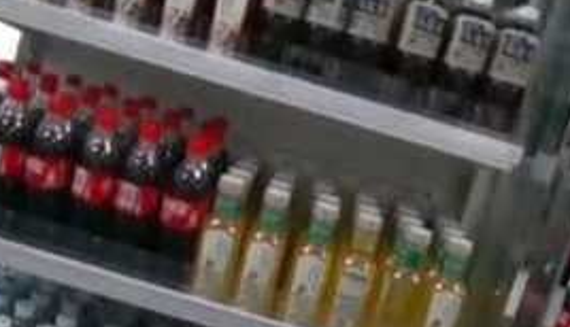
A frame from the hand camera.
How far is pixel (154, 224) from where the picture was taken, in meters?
1.068 m
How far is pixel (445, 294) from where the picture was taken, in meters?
1.046 m
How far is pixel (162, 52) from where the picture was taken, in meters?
1.041 m
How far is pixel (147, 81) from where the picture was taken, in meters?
1.353 m
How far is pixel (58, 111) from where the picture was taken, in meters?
1.087 m
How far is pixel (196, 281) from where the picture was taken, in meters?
1.063 m
